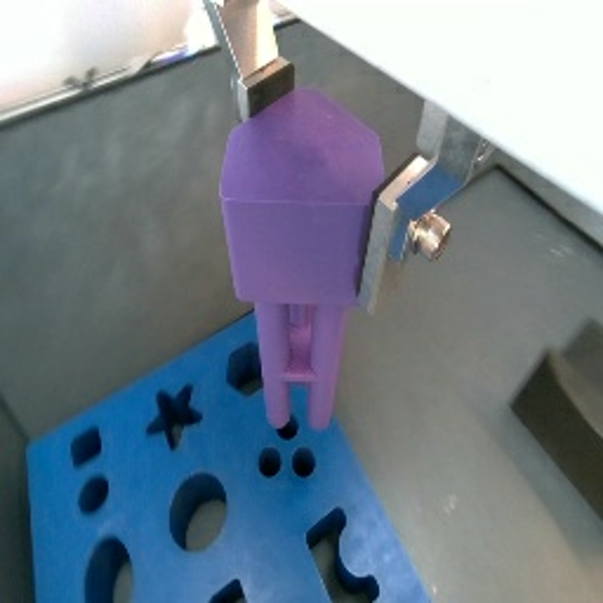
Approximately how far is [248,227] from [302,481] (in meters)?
0.185

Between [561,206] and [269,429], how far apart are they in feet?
1.491

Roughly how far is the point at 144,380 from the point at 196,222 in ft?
0.437

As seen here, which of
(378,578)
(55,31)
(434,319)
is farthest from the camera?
(55,31)

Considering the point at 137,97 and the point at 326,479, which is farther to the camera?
the point at 137,97

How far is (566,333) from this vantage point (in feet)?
1.307

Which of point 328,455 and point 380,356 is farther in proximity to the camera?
point 380,356

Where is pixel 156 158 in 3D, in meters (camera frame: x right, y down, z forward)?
(-0.138, -0.109, 0.368)

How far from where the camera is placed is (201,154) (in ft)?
1.257

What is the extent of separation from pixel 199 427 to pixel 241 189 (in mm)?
205

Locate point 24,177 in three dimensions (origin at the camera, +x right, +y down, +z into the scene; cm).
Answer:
(-24.3, -8.6, 32.9)

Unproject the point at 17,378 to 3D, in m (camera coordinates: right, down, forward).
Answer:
(-0.254, 0.051, 0.335)

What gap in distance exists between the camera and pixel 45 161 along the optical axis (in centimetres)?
33.4

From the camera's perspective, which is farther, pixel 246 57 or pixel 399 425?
pixel 399 425

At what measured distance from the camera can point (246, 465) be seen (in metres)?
0.286

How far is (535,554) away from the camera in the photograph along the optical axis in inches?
11.63

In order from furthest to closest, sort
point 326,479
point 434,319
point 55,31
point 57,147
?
1. point 55,31
2. point 434,319
3. point 57,147
4. point 326,479

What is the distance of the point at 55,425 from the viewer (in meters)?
0.349

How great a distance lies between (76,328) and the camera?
350 mm

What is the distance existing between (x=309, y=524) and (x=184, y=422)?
140 mm

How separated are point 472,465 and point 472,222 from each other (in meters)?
0.257

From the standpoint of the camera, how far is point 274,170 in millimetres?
143

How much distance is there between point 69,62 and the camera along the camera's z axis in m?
0.702
